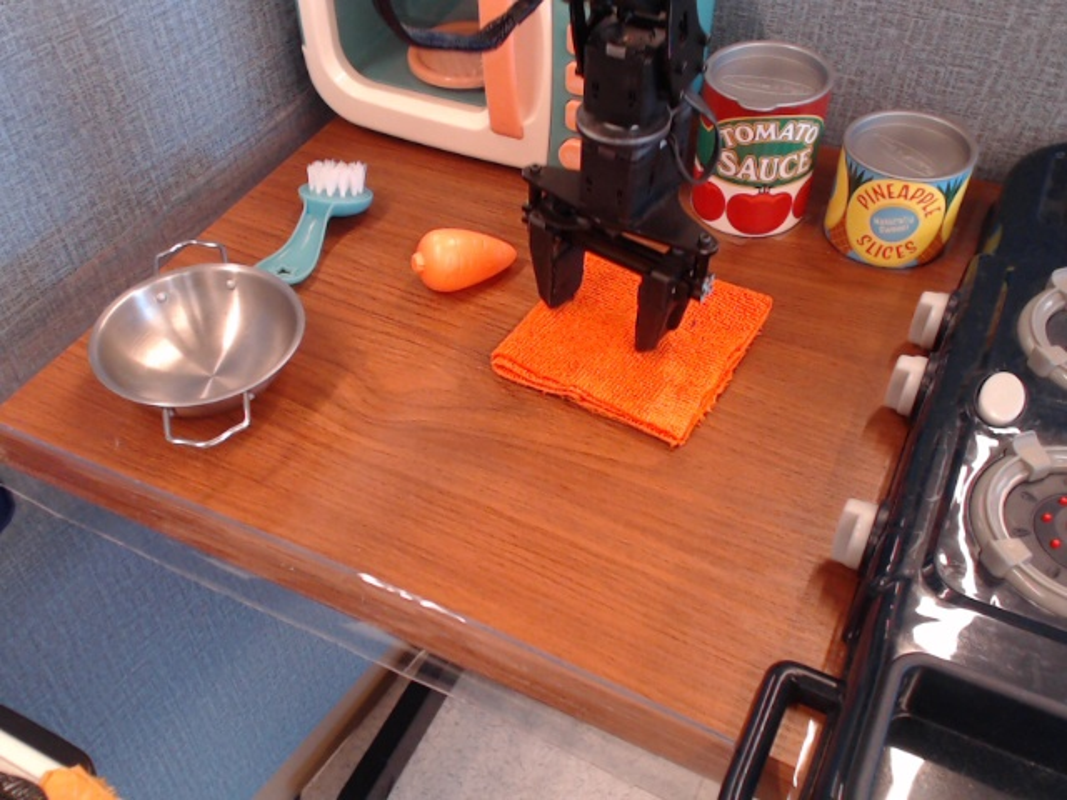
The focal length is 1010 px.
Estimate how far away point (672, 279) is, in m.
0.443
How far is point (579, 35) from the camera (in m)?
0.404
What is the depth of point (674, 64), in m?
0.392
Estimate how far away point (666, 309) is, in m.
0.454
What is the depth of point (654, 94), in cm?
40.7
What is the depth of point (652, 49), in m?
0.392
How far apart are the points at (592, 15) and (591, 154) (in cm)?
5.6
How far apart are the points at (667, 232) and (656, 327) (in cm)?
4.7
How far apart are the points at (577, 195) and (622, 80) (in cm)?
6.9
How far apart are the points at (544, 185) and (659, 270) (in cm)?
7.0
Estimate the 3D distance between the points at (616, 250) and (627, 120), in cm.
7.0
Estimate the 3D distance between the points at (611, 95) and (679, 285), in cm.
9.0
